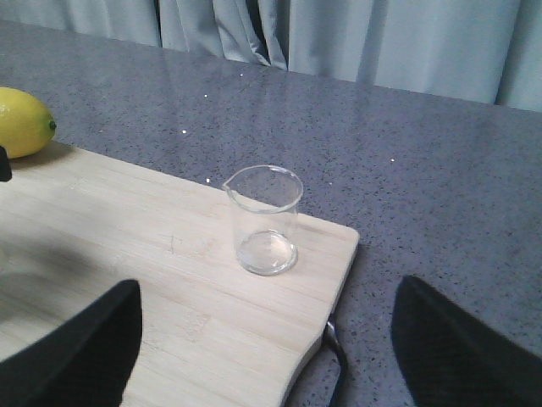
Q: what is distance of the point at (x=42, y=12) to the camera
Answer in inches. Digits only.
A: 30.2
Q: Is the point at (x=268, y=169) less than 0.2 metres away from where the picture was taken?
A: no
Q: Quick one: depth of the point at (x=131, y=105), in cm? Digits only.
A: 53.0
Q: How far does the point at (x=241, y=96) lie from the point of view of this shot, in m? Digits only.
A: 0.561
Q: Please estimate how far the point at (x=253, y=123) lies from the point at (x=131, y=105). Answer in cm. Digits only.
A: 16.1
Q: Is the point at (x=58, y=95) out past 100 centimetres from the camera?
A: no
